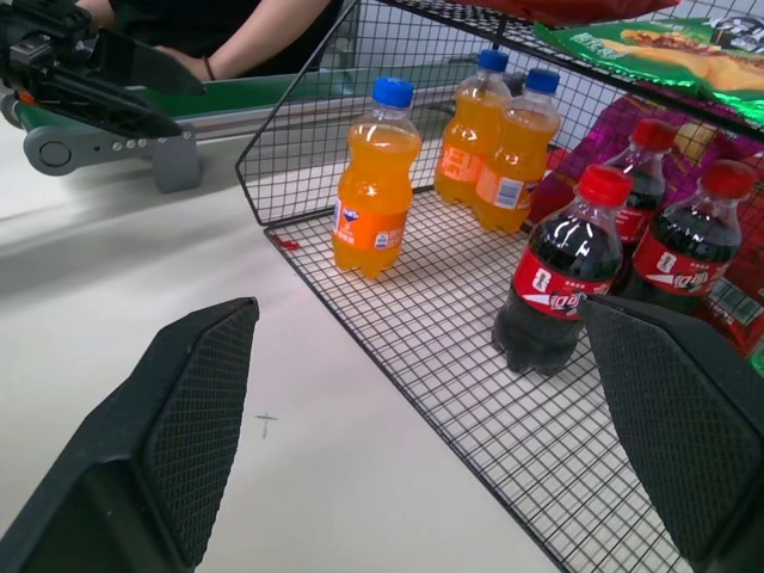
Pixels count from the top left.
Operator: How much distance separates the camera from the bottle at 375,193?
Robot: roughly 36.5 centimeters
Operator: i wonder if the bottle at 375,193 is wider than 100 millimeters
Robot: no
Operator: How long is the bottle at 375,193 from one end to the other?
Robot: roughly 15.4 centimeters
